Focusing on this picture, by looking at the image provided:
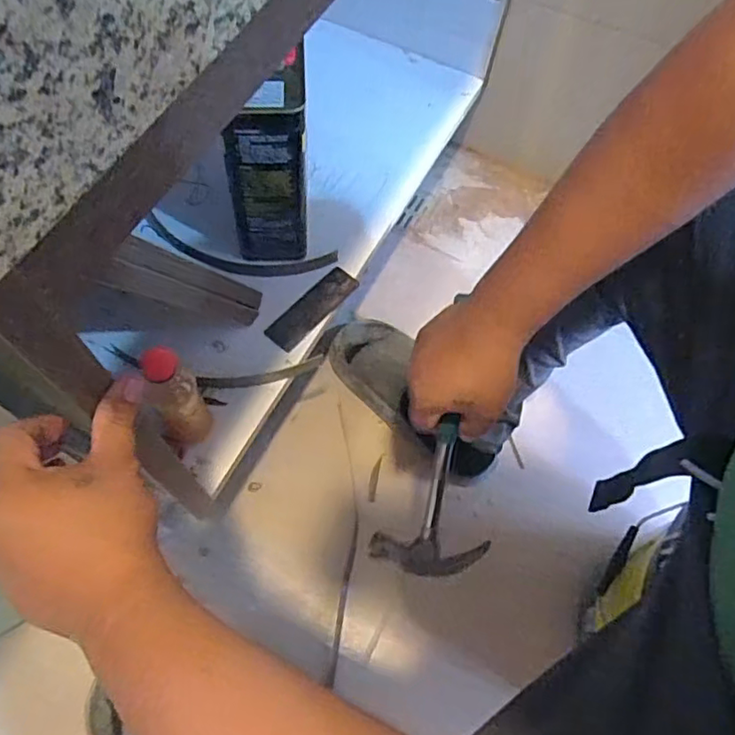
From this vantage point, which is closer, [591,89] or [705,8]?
[705,8]

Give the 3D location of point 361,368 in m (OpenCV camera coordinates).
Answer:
(-0.010, 0.001, 0.837)

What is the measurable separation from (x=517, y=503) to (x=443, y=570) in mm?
337

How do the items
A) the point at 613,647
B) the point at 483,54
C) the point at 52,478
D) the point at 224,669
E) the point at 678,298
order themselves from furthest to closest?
the point at 483,54
the point at 678,298
the point at 613,647
the point at 52,478
the point at 224,669

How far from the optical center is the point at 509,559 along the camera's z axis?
32.01 inches

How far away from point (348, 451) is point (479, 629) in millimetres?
280

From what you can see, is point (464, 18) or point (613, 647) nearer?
point (613, 647)

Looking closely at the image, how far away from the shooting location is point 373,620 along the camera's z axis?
2.497 feet

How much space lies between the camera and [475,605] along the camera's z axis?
2.579 feet

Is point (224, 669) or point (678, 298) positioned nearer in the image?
point (224, 669)

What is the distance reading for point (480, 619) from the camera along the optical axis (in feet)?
2.552

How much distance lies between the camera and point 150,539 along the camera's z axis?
0.302 metres

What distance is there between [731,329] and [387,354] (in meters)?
0.446

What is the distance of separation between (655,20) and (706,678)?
33.60 inches

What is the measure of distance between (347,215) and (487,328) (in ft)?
1.340

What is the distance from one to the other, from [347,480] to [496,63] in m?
0.683

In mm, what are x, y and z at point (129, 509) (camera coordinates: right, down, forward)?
(-124, 74, 306)

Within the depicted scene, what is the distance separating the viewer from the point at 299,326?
74.7cm

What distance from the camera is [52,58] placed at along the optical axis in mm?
166

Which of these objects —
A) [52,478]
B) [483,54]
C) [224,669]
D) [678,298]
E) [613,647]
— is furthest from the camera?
[483,54]

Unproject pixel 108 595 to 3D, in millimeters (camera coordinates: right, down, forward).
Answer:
(-121, 106, 273)

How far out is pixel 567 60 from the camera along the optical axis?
927 mm

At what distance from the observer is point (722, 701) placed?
0.328 meters
